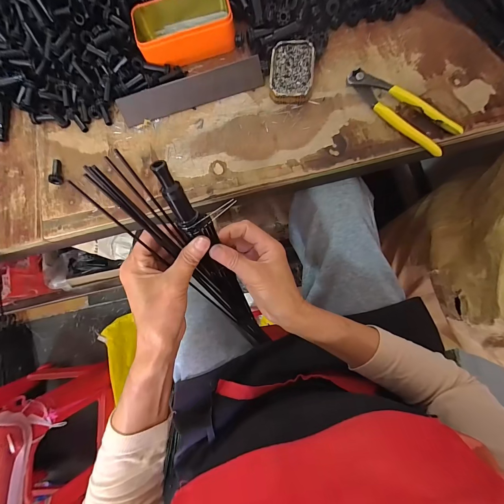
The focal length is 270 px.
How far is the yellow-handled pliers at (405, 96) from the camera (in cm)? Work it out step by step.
Edges: (360, 68), (457, 135)
Real size across the line of sight ≈ 16.0 cm
Size in the image = √((457 − 360)² + (135 − 68)²) = 118 px
Depth = focal length × real size / size in the image = 270 × 16.0 / 118 = 36.6 cm
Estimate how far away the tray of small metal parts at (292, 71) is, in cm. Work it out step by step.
Edges: (292, 40), (292, 103)
Real size across the line of sight ≈ 9.2 cm
Size in the image = 103 − 40 = 63 px
Depth = focal length × real size / size in the image = 270 × 9.2 / 63 = 39.4 cm
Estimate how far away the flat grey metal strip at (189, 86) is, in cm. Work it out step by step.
Edges: (121, 114), (261, 69)
Real size across the line of sight ≈ 22.0 cm
Size in the image = √((261 − 121)² + (114 − 69)²) = 147 px
Depth = focal length × real size / size in the image = 270 × 22.0 / 147 = 40.4 cm
